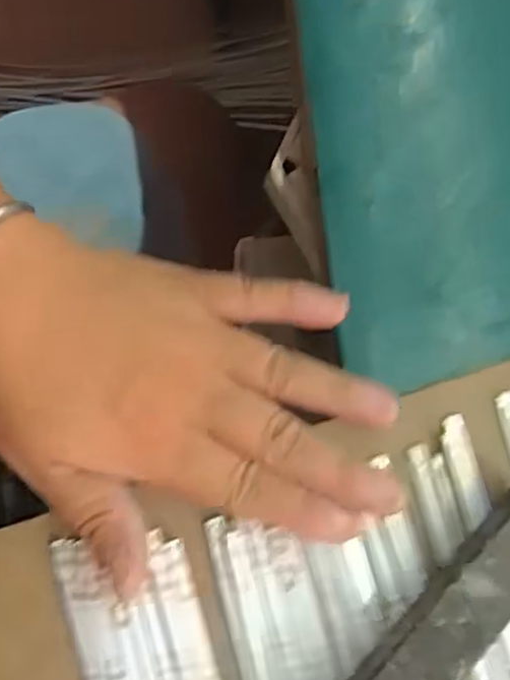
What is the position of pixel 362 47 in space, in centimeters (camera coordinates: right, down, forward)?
(4.8, -13.2, 28.6)

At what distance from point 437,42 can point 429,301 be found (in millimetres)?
119

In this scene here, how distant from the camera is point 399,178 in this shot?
10.98 inches

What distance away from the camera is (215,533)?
25.1cm

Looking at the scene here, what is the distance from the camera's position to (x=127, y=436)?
228 millimetres

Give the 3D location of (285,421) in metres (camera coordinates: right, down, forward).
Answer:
(0.010, 0.025, 0.244)

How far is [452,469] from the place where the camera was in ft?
0.855

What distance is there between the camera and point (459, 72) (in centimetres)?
29.2

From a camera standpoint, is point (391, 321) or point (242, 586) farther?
point (391, 321)

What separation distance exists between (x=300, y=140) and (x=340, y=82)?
0.034 m

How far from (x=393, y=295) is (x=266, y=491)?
93 mm

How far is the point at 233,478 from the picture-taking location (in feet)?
0.777

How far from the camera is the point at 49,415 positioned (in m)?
0.222

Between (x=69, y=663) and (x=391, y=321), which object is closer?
(x=69, y=663)

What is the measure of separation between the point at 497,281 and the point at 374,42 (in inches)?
4.57

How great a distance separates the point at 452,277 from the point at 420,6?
0.414 ft

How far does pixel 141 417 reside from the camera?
229 millimetres

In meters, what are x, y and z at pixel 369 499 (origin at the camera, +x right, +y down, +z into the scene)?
(0.037, 0.050, 0.242)

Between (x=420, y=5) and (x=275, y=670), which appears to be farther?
(x=420, y=5)

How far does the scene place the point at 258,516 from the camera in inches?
9.64

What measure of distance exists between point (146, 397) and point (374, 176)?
13.2cm
